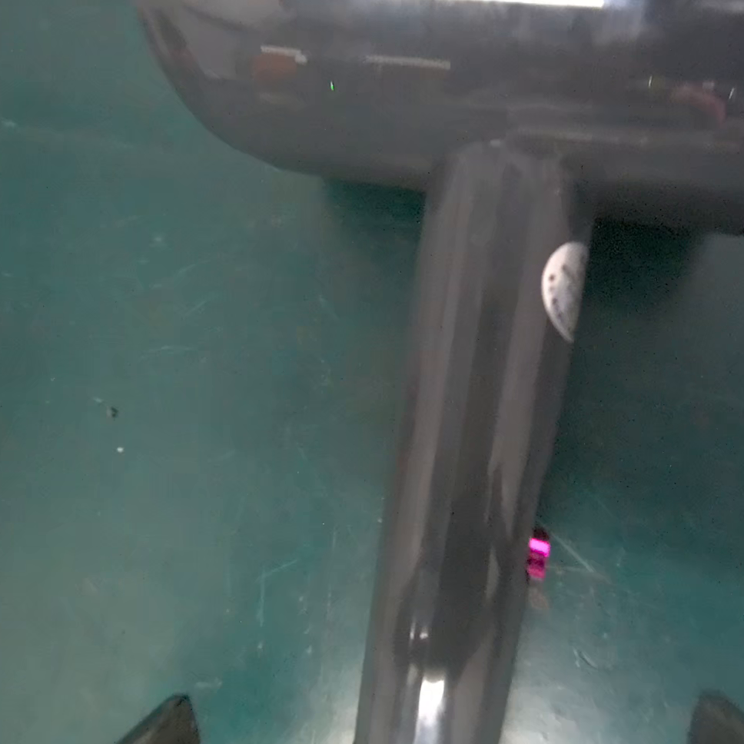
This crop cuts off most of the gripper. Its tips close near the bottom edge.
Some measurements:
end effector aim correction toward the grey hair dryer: 30 mm right, then 94 mm up
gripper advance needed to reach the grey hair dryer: 26 mm
